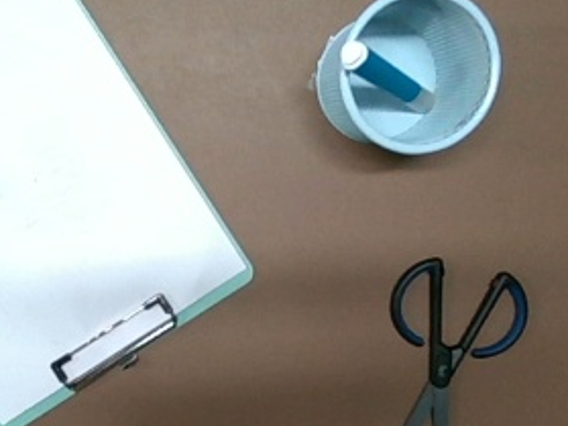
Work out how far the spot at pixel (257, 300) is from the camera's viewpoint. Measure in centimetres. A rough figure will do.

56

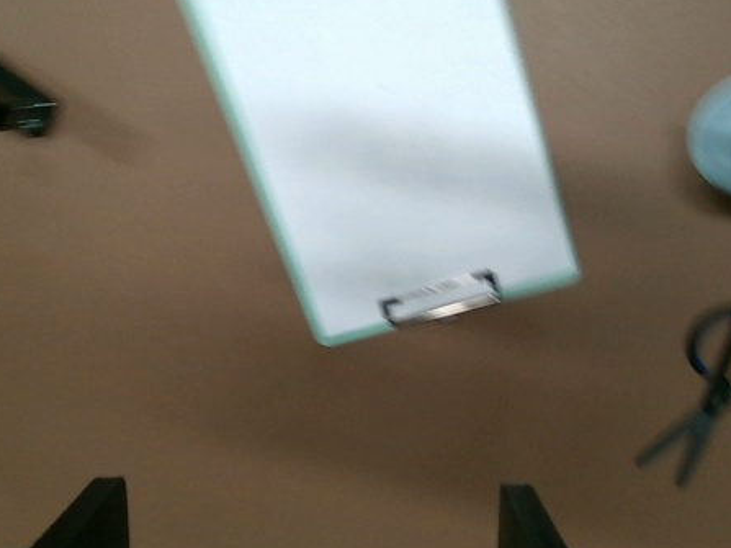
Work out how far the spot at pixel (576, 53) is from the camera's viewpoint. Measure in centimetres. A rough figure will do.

45

